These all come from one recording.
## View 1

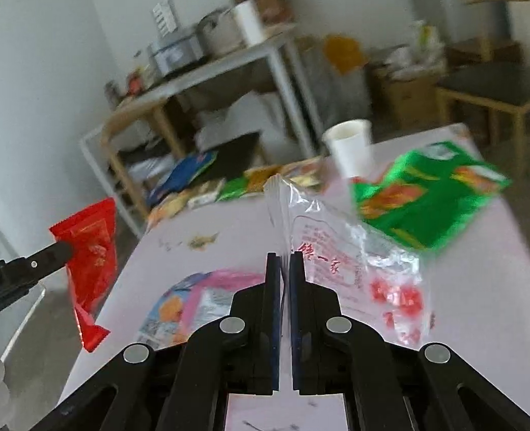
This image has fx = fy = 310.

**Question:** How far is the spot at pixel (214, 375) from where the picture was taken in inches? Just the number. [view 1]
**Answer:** 2.6

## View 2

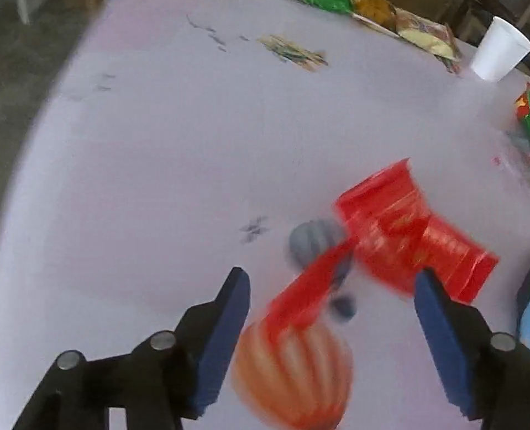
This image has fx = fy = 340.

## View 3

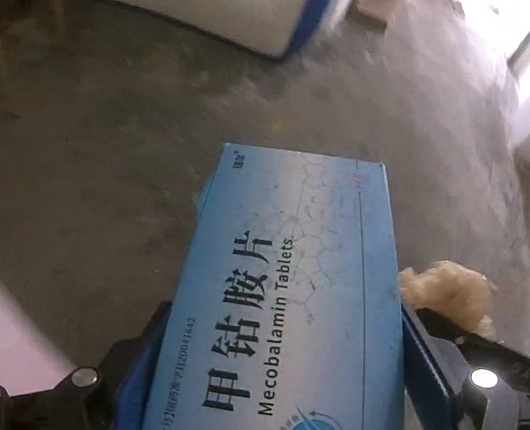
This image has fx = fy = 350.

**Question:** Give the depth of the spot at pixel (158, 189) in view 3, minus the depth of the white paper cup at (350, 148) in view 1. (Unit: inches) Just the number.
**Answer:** 11.0

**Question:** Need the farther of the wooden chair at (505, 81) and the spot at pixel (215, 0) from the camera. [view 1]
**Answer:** spot at pixel (215, 0)

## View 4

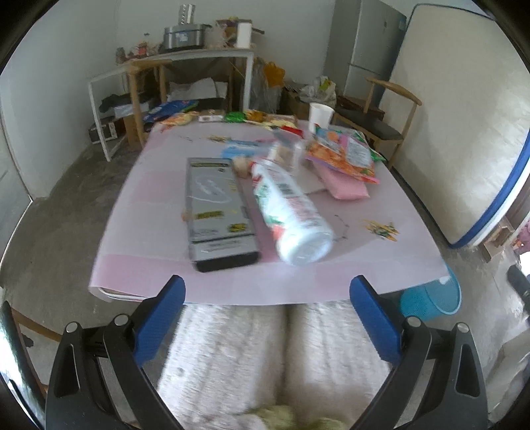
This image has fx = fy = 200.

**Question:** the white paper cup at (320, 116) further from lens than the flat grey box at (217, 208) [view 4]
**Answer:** yes

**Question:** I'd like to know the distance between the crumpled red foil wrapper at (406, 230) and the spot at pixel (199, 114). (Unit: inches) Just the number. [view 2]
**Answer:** 6.2

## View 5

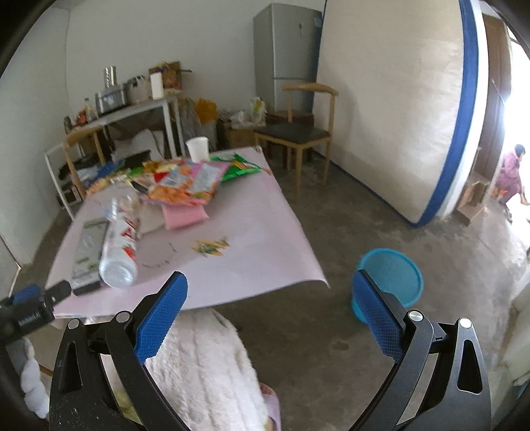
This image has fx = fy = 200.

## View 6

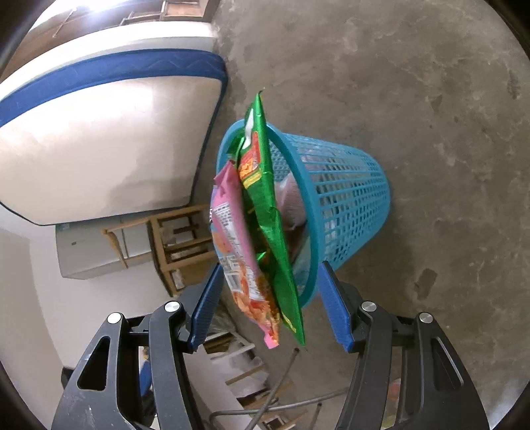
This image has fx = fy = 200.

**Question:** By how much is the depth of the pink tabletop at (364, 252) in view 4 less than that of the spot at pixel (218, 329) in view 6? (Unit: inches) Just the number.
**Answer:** 51.7

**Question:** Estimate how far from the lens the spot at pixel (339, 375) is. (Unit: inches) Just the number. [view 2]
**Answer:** 6.2

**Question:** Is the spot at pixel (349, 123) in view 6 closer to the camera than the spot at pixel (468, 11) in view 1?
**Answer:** yes

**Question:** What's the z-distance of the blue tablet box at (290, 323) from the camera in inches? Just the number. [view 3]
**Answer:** 3.8

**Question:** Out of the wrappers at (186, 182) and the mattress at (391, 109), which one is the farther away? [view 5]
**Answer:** mattress

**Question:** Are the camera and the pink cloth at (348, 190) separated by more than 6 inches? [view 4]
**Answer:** yes

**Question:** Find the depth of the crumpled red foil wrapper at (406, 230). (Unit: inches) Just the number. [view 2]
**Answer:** 7.3

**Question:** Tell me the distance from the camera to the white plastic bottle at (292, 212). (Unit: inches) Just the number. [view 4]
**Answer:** 9.0

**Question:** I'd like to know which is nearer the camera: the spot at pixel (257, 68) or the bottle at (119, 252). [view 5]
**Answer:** bottle at (119, 252)

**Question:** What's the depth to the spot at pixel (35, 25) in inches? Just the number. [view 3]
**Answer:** 36.4

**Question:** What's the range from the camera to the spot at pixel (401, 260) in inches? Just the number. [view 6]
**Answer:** 10.8

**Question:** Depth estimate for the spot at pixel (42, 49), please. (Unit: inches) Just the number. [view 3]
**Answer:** 34.3

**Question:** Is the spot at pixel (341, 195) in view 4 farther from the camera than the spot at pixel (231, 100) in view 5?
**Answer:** no

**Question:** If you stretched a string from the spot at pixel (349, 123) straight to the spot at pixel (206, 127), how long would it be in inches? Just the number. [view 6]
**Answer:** 32.4

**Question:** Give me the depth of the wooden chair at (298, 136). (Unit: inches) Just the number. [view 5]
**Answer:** 43.4

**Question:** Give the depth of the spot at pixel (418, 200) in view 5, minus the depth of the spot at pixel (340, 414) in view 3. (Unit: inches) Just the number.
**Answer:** 35.6

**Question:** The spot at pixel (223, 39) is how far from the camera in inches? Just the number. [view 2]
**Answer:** 11.1

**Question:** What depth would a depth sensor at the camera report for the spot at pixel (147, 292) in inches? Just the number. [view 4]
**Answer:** 7.9

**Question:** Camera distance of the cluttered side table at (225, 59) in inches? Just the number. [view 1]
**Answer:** 40.8

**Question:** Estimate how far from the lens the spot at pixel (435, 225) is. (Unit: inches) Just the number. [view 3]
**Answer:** 33.8

